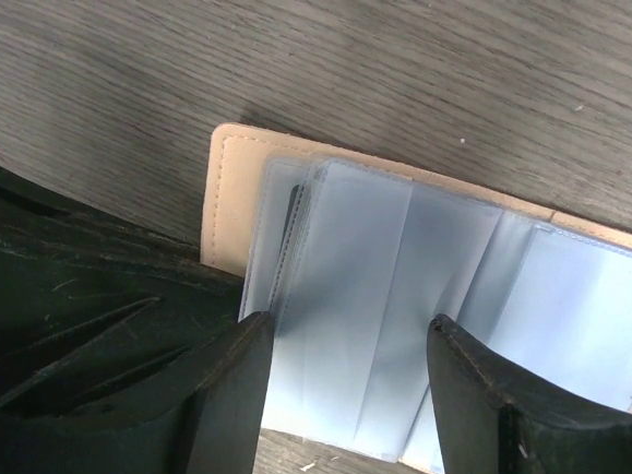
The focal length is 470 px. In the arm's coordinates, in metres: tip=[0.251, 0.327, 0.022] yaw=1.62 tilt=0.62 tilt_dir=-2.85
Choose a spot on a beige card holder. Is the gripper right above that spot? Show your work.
Beige card holder: pixel (245, 144)
Going straight down, the gripper lands at: (347, 325)
Offset right in the image ≈ -0.028 m
Offset up in the image ≈ 0.055 m
Image right, in the arm's axes = (cos(yaw), sin(yaw)) = (cos(1.62), sin(1.62)) = (-0.049, 0.999)
Image up, in the arm's axes = (-sin(yaw), cos(yaw)) = (-0.999, -0.049)
Move = offset right × image right + offset up × image up = -0.028 × (-0.049, 0.999) + 0.055 × (-0.999, -0.049) = (-0.054, -0.031) m
New position = tip + move = (0.251, 0.327) + (-0.054, -0.031) = (0.197, 0.296) m
Distance to move = √((-0.054)² + (-0.031)²) = 0.062 m
Lined up (within 0.02 m)? 0.062 ≥ 0.02, so no
